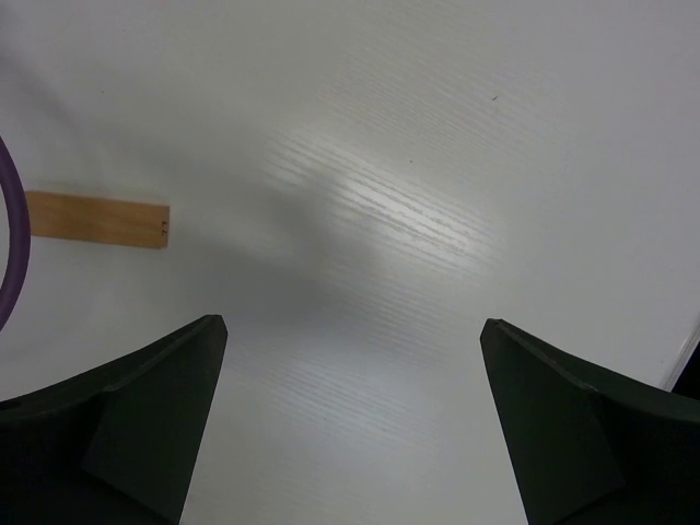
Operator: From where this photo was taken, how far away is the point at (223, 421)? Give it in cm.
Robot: Approximately 27.8 centimeters.
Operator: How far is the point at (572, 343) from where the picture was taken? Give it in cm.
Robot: Approximately 29.3 centimeters.
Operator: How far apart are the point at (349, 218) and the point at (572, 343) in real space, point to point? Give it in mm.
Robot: About 176 millimeters, straight-line.
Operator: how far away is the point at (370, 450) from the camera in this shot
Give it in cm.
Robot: Roughly 29.2 centimeters from the viewpoint.
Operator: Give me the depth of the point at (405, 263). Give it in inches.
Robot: Somewhere near 10.7 inches.
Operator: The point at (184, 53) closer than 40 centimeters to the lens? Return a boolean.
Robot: True
